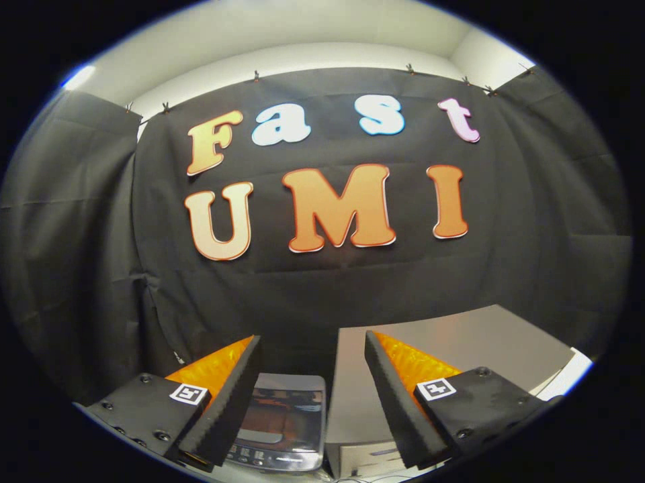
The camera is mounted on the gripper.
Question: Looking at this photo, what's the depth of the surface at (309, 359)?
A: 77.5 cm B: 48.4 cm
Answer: A

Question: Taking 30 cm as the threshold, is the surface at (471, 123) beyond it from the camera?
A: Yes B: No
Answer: A

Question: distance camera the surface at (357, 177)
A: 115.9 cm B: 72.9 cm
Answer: B

